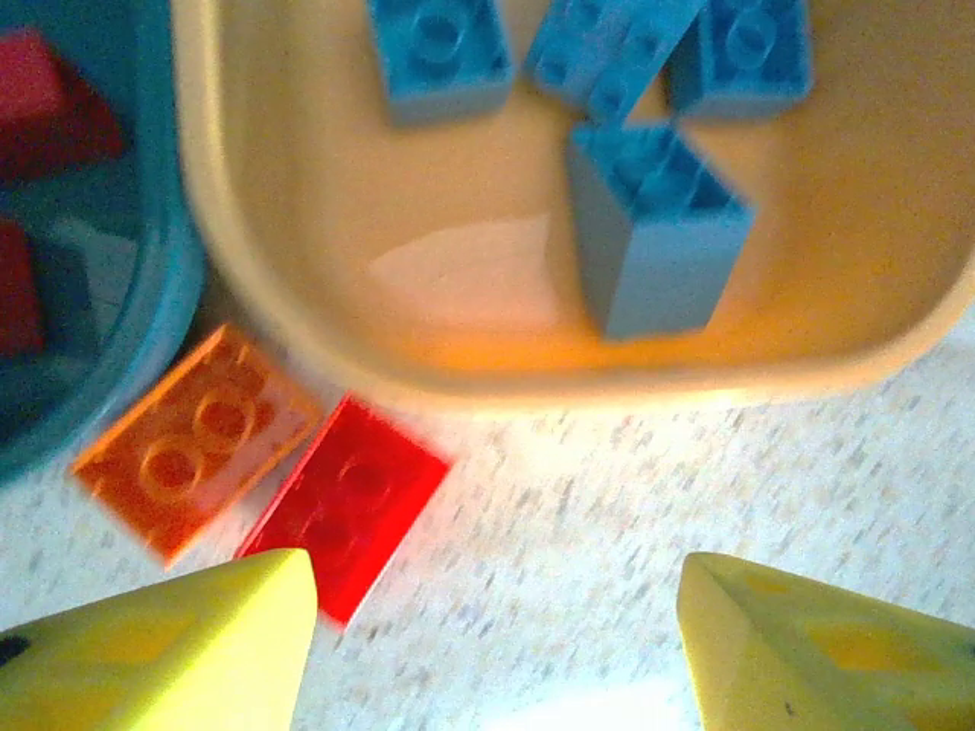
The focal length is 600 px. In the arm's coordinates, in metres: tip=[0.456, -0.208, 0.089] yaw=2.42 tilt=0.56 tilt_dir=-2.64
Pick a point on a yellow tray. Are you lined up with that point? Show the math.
Yellow tray: pixel (306, 326)
Going straight down, the gripper lands at: (440, 499)
Offset right in the picture ~ -0.031 m
Offset up in the picture ~ 0.041 m
Picture right, in the arm's axes = (cos(yaw), sin(yaw)) = (cos(2.42), sin(2.42)) = (-0.751, 0.661)
Picture up, in the arm's axes = (-sin(yaw), cos(yaw)) = (-0.661, -0.751)
Move = offset right * picture right + offset up * picture up = -0.031 * (-0.751, 0.661) + 0.041 * (-0.661, -0.751) = (-0.004, -0.051) m
Target = tip + move = (0.456, -0.208) + (-0.004, -0.051) = (0.452, -0.259) m
Length of the move = sqrt((-0.004)**2 + (-0.051)**2) = 0.051 m
Lined up (within 0.02 m)? 0.051 >= 0.02, so no
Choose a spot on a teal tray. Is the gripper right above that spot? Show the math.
Teal tray: pixel (169, 291)
Going straight down, the gripper lands at: (440, 499)
Offset right in the picture ~ -0.053 m
Offset up in the picture ~ 0.047 m
Picture right, in the arm's axes = (cos(yaw), sin(yaw)) = (cos(2.42), sin(2.42)) = (-0.751, 0.661)
Picture up, in the arm's axes = (-sin(yaw), cos(yaw)) = (-0.661, -0.751)
Move = offset right * picture right + offset up * picture up = -0.053 * (-0.751, 0.661) + 0.047 * (-0.661, -0.751) = (0.009, -0.070) m
Target = tip + move = (0.456, -0.208) + (0.009, -0.070) = (0.465, -0.278) m
Length of the move = sqrt(0.009**2 + (-0.070)**2) = 0.071 m
Lined up (within 0.02 m)? 0.071 >= 0.02, so no
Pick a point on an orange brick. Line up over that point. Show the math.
Orange brick: pixel (191, 448)
Going straight down, the gripper lands at: (440, 499)
Offset right in the picture ~ -0.061 m
Offset up in the picture ~ 0.017 m
Picture right, in the arm's axes = (cos(yaw), sin(yaw)) = (cos(2.42), sin(2.42)) = (-0.751, 0.661)
Picture up, in the arm's axes = (-sin(yaw), cos(yaw)) = (-0.661, -0.751)
Move = offset right * picture right + offset up * picture up = -0.061 * (-0.751, 0.661) + 0.017 * (-0.661, -0.751) = (0.035, -0.053) m
Target = tip + move = (0.456, -0.208) + (0.035, -0.053) = (0.491, -0.261) m
Length of the move = sqrt(0.035**2 + (-0.053)**2) = 0.064 m
Lined up already (within 0.02 m)? 0.064 >= 0.02, so no
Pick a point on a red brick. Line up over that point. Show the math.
Red brick: pixel (348, 500)
Going straight down, the gripper lands at: (440, 499)
Offset right in the picture ~ -0.025 m
Offset up in the picture ~ 0.004 m
Picture right, in the arm's axes = (cos(yaw), sin(yaw)) = (cos(2.42), sin(2.42)) = (-0.751, 0.661)
Picture up, in the arm's axes = (-sin(yaw), cos(yaw)) = (-0.661, -0.751)
Move = offset right * picture right + offset up * picture up = -0.025 * (-0.751, 0.661) + 0.004 * (-0.661, -0.751) = (0.016, -0.020) m
Target = tip + move = (0.456, -0.208) + (0.016, -0.020) = (0.472, -0.228) m
Length of the move = sqrt(0.016**2 + (-0.020)**2) = 0.026 m
Lined up already (within 0.02 m)? 0.026 >= 0.02, so no
